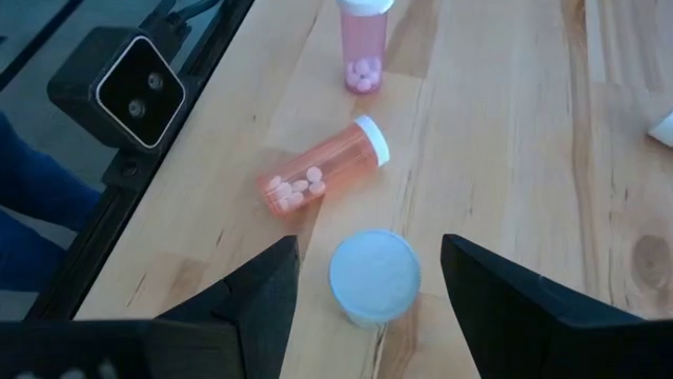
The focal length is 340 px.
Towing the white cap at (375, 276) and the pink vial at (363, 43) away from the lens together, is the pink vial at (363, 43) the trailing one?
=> No.
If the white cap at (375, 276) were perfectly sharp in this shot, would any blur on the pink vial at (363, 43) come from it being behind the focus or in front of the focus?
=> Behind the focus.
